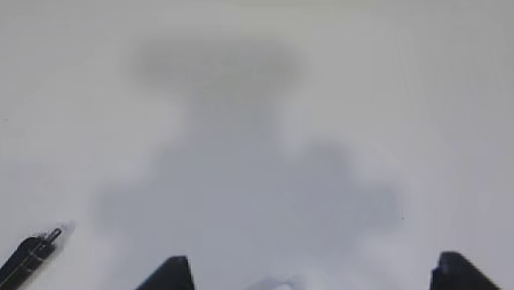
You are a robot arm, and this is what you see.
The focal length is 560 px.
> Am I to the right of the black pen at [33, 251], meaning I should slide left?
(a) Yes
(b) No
(a)
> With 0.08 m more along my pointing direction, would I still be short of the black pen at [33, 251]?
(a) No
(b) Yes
(b)
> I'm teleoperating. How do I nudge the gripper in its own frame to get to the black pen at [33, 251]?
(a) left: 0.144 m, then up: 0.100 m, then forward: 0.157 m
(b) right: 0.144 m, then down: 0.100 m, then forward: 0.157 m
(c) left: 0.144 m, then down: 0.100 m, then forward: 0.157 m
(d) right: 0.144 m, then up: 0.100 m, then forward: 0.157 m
(c)
